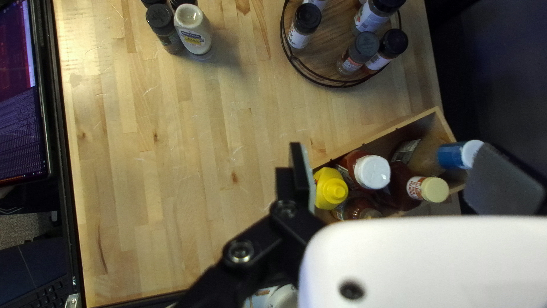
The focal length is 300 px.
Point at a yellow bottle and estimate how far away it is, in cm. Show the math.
Position in the image: (329, 192)
Edge pixels: (330, 167), (332, 209)
Size in pixels = sqrt((332 - 330)^2 + (209 - 167)^2) = 42 px
Actual size: about 6.8 cm
Distance = focal length * actual size / size in pixels = 300 * 6.8 / 42 = 48.6 cm
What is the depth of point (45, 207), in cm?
87.7
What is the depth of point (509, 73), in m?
0.66
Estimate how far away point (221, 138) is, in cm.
59.8
